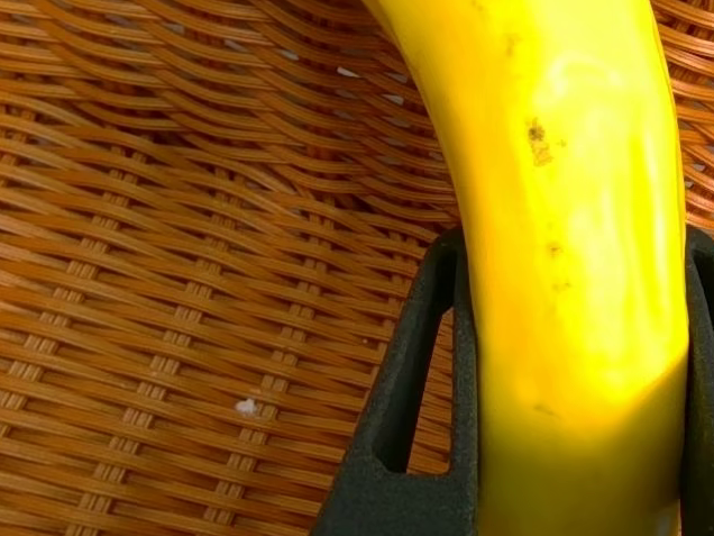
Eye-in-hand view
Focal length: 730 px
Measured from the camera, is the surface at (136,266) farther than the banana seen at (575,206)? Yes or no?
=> yes
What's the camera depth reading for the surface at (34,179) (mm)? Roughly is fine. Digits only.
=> 177
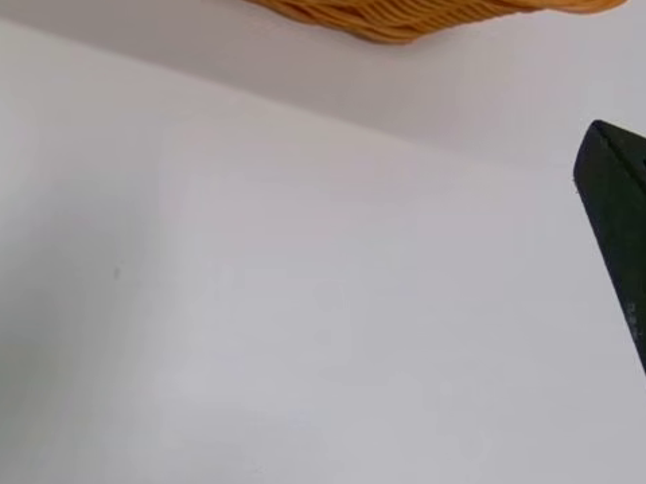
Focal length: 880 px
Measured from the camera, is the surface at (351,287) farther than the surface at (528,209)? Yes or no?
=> no
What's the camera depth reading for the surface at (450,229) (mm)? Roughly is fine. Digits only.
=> 339
